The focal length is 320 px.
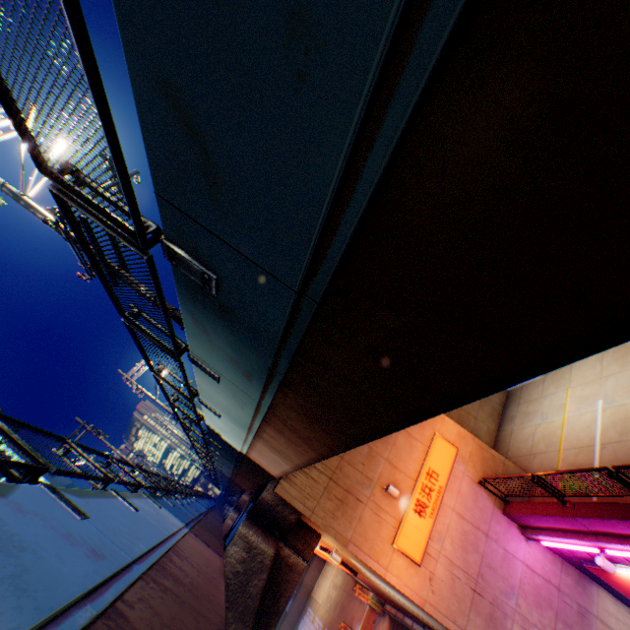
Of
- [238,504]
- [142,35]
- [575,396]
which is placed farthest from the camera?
[238,504]

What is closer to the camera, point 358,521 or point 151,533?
point 151,533

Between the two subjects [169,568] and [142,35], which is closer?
[142,35]

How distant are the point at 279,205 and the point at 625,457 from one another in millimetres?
14685

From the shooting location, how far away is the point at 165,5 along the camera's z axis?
4.11 ft

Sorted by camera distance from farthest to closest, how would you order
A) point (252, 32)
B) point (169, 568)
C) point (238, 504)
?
point (238, 504), point (169, 568), point (252, 32)

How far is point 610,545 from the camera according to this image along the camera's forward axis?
931 cm

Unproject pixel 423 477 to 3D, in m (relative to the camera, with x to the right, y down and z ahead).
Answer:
(4.18, 6.25, 12.09)

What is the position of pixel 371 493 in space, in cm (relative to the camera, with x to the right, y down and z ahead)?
(206, 650, 1145)

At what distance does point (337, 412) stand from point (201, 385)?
350 centimetres

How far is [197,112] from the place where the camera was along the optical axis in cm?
153

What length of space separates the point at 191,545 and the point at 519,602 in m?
11.8

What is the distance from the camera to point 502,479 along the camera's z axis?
11.8 m

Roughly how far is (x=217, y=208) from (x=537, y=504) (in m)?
14.4

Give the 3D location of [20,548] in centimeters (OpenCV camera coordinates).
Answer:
(-193, 153, 207)

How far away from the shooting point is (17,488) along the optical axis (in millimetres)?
2828

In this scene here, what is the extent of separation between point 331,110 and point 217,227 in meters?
1.19

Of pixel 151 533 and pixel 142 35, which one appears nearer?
pixel 142 35

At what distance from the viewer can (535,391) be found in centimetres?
1655

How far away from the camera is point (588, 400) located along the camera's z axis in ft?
43.3

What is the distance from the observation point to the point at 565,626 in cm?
1089

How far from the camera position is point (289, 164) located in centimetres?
144

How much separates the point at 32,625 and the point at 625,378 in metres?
17.3
